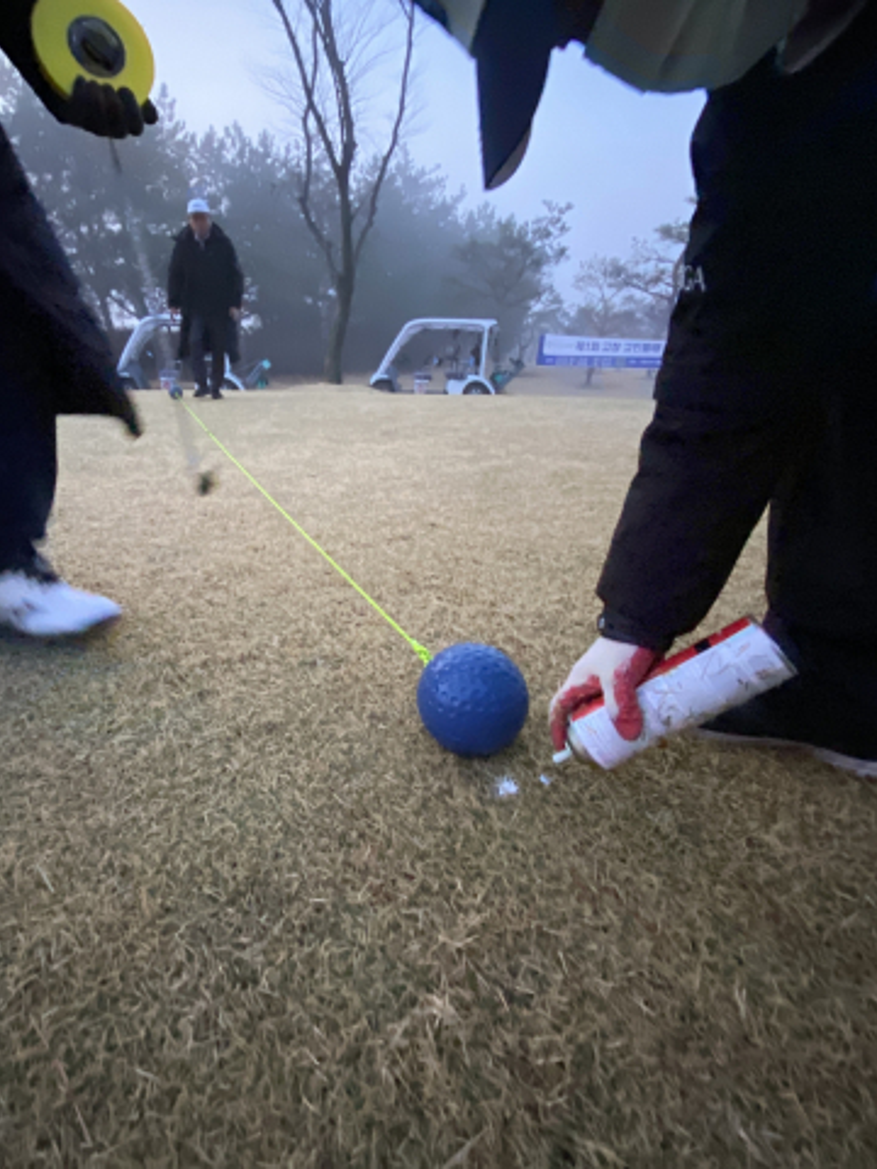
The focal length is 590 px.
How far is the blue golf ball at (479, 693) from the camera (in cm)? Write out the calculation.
Edge pixels: (472, 642), (472, 758)
Real span: about 14.3 cm
Span in pixels = 758 - 642 = 116 px
Distance from the camera = focal length * real span / span in pixels = 590 * 14.3 / 116 = 72.7 cm
